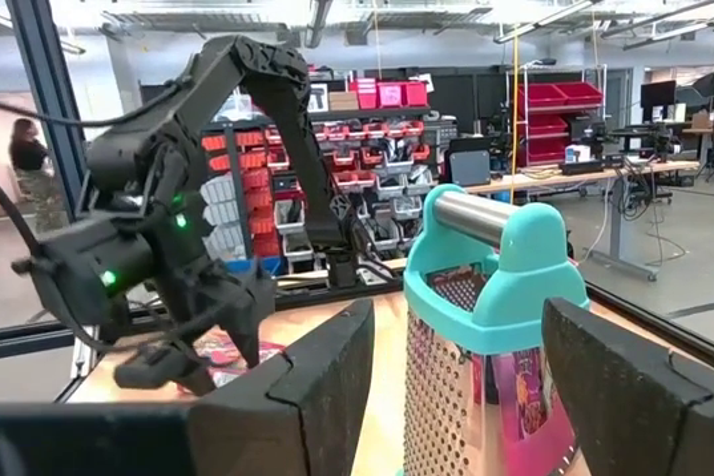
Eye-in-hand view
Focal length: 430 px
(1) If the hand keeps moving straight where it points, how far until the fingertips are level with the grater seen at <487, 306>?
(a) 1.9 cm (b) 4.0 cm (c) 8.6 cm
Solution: (c)
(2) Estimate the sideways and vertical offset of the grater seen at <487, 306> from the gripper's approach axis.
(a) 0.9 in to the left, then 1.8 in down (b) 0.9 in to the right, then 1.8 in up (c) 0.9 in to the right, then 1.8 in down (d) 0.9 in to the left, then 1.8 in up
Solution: (c)
